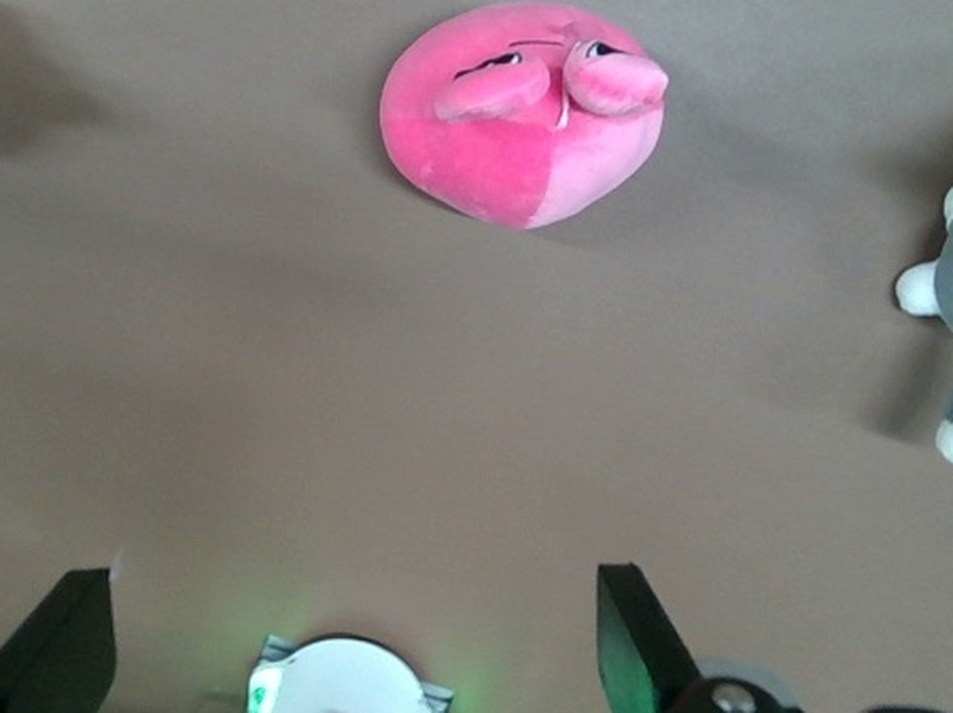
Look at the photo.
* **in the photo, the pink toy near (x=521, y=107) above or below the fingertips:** above
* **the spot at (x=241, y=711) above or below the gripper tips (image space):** below
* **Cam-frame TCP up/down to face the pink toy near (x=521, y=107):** up
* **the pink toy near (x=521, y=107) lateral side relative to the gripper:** right
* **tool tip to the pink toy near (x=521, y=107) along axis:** 309 mm
